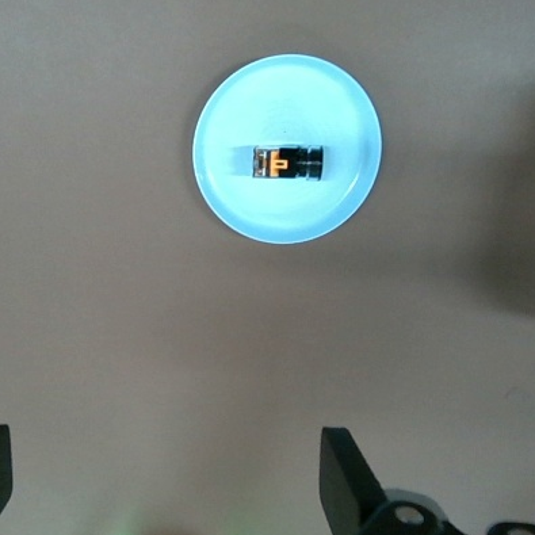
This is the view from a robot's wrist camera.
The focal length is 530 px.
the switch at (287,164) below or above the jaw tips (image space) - above
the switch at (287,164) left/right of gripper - right
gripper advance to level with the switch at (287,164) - 0.35 meters
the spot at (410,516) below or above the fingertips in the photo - below
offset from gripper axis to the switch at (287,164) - right: 0.09 meters, then up: 0.12 meters
